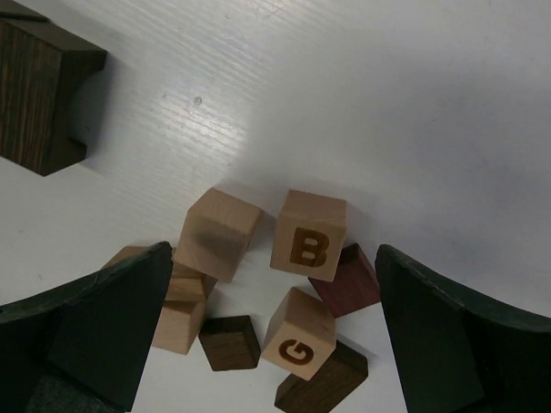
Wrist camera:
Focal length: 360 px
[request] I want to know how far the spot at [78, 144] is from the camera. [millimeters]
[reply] About 183 millimeters.
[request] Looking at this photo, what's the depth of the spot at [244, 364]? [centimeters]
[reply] About 21.4 centimeters.
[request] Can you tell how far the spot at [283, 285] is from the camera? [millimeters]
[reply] About 204 millimeters.
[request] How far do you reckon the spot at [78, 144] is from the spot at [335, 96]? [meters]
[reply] About 0.130 meters.
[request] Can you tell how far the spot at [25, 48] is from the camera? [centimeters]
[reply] About 14.4 centimeters.
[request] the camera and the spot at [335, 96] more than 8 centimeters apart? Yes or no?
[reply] Yes.
